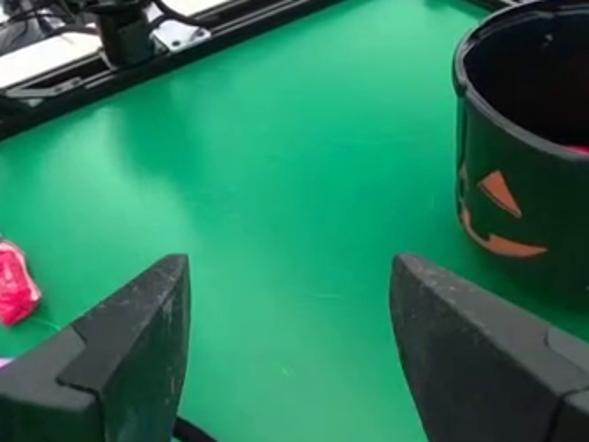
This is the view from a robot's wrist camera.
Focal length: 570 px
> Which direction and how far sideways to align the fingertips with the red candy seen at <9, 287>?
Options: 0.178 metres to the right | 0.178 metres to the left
0.178 metres to the left
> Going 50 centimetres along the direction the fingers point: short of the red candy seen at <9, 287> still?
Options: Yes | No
No
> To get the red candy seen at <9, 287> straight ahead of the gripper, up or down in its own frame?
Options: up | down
down
